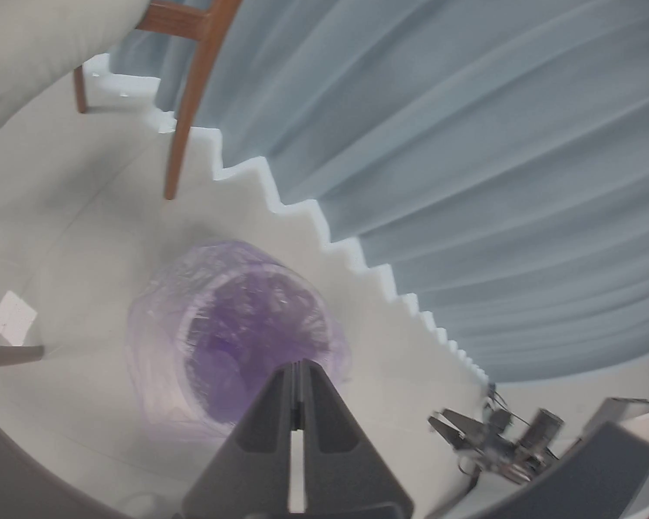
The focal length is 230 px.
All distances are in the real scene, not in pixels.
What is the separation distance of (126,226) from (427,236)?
73.0cm

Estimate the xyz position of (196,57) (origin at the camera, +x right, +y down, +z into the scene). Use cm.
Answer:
(-11.8, -19.8, 14.5)

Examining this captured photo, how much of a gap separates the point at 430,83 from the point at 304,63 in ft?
0.68

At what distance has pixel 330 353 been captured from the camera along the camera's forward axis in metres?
0.32

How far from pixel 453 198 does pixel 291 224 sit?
0.45 m

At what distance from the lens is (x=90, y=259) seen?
0.28m

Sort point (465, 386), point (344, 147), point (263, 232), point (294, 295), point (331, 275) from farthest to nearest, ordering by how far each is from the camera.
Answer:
1. point (465, 386)
2. point (331, 275)
3. point (263, 232)
4. point (344, 147)
5. point (294, 295)

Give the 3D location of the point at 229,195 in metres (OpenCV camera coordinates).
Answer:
(-0.241, -0.166, 0.526)

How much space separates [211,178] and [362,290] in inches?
24.47

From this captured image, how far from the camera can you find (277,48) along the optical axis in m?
0.28

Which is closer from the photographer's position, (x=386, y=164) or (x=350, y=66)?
(x=350, y=66)

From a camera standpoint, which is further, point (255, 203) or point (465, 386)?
point (465, 386)

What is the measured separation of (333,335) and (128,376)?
1.251 feet

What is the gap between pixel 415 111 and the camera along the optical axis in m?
0.32

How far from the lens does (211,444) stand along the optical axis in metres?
0.36

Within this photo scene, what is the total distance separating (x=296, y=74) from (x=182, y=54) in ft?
0.77

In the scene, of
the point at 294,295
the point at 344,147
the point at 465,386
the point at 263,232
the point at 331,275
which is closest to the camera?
the point at 294,295

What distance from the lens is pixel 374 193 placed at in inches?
21.44

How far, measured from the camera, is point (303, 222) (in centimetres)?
69.7

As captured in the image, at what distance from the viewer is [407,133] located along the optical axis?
38.2 centimetres

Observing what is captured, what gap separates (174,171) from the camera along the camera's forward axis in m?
0.31

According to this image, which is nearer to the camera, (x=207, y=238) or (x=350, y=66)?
(x=350, y=66)

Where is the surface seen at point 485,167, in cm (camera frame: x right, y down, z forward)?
(32.1, -17.2, 37.3)
